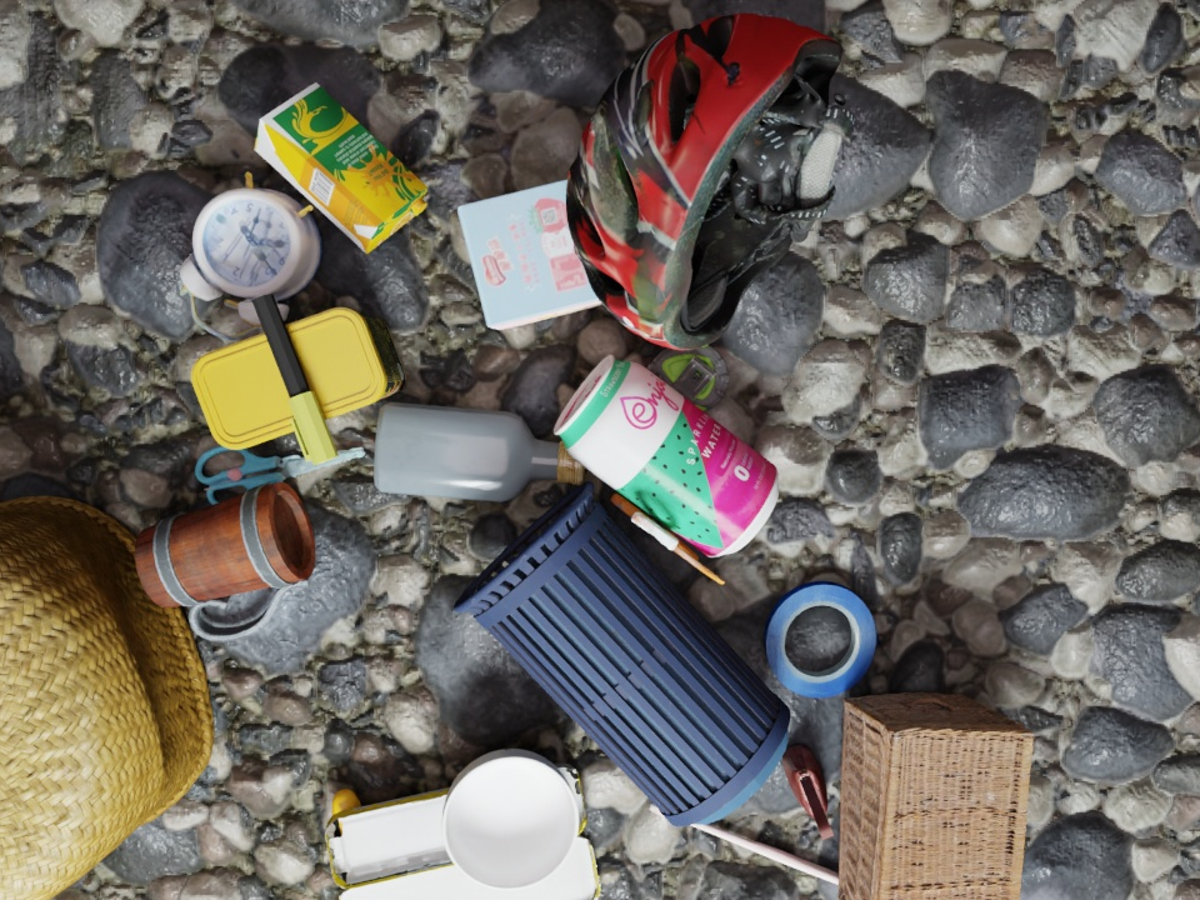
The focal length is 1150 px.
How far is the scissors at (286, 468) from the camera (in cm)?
92.0
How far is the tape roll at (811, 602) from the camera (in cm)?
94.0
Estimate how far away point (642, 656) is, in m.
0.808
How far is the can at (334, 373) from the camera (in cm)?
87.0
